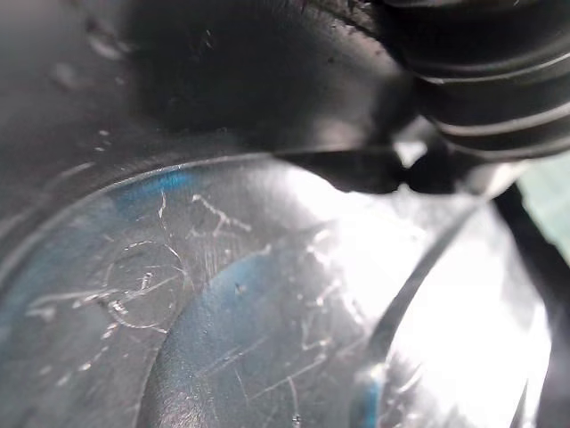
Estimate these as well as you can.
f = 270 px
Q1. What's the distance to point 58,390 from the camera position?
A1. ~7.2cm

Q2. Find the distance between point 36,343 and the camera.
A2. ~7.2cm

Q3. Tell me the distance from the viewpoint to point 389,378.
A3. ~8.8cm

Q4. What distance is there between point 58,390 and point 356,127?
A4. ~11.1cm

